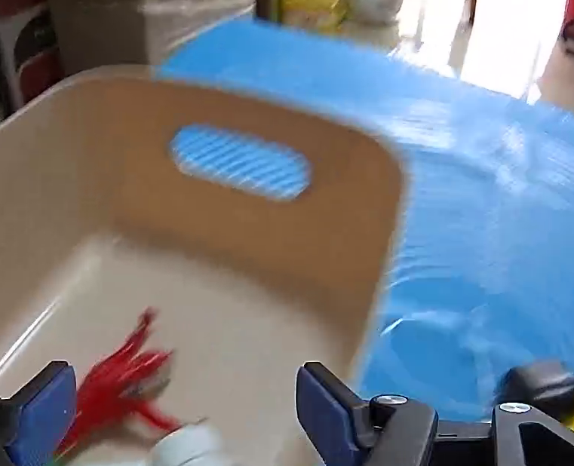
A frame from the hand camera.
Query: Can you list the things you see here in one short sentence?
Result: I can see a beige bin with a red object and a whitish object inside, a shiny blue surface, and dark gripper parts along the bottom edge.
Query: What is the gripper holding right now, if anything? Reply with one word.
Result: Nothing
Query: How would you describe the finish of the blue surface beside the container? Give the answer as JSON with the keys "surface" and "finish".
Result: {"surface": "blue", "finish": "shiny, with light reflections"}
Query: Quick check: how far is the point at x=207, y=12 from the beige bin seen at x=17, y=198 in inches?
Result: about 33.0 in
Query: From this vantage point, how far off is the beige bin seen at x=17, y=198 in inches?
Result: about 10.8 in
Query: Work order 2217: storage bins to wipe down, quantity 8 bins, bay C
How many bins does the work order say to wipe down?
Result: 8 bins
